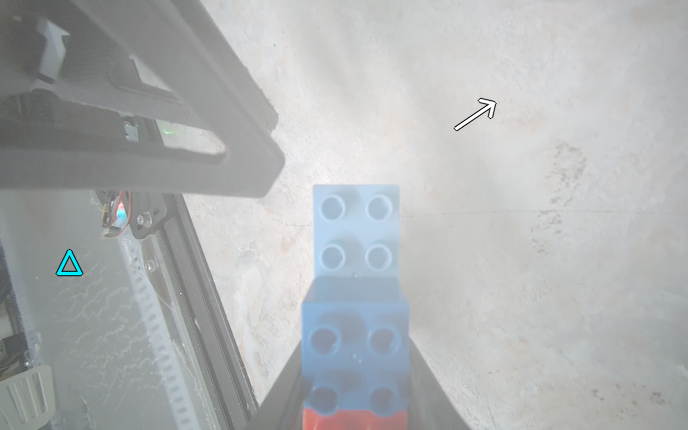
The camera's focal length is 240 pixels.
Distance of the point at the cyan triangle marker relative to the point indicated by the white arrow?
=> 54.5 centimetres
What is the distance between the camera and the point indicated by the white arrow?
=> 13.9 centimetres
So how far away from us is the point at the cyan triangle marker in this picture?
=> 35.0 centimetres
